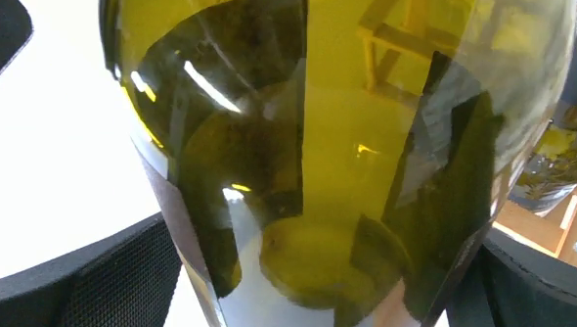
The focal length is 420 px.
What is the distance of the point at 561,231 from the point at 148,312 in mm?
262

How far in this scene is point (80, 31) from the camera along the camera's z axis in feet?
1.59

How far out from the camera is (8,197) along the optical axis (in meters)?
0.45

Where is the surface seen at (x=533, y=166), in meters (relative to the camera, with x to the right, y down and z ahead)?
(0.159, 0.002, 0.260)

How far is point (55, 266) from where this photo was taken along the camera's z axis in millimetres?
95

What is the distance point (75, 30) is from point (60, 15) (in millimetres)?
25

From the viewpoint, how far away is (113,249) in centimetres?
10.4

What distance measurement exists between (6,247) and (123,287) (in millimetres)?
403

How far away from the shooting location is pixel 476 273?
0.342 ft

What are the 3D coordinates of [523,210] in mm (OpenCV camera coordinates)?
(160, 32, 273)

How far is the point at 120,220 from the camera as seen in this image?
0.43 meters

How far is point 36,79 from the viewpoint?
1.550 ft

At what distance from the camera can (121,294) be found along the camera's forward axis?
0.10 m

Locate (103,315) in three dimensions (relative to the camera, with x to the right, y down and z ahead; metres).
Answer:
(-0.040, 0.033, 0.096)

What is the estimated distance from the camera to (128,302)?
0.355 ft
